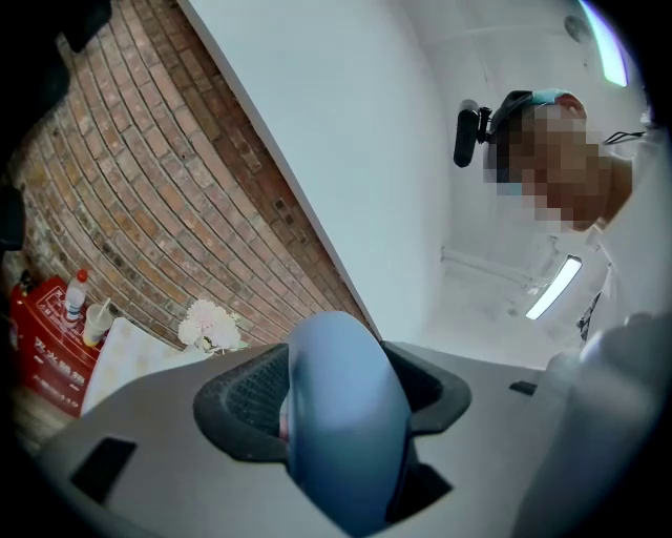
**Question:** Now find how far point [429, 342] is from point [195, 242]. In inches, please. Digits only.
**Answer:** 155.2

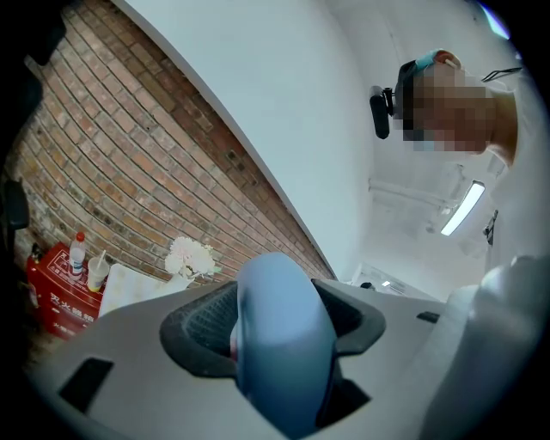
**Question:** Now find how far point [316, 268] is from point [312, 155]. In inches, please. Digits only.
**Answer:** 66.7

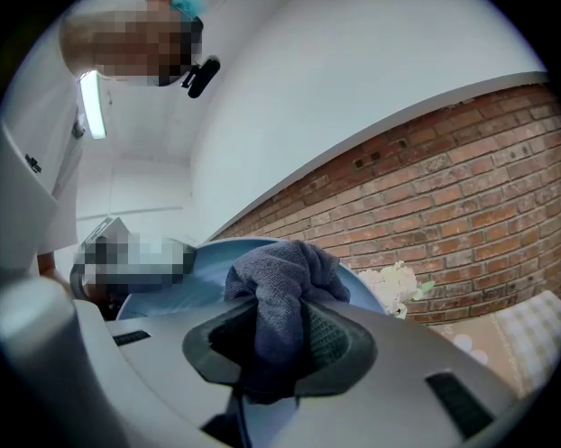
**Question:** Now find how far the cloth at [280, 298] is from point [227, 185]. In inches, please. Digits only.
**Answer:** 49.9

